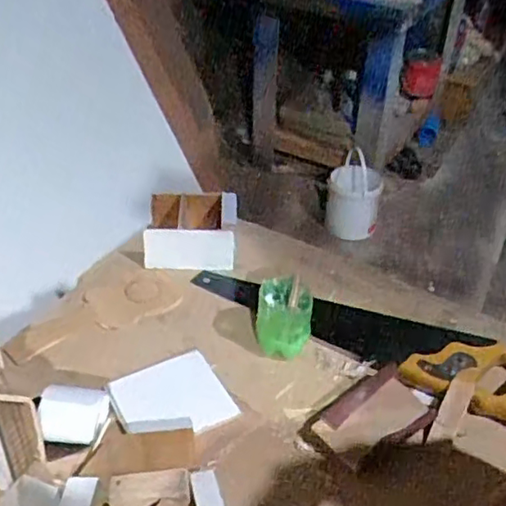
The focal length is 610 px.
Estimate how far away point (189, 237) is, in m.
0.751
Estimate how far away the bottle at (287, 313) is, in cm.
64.9
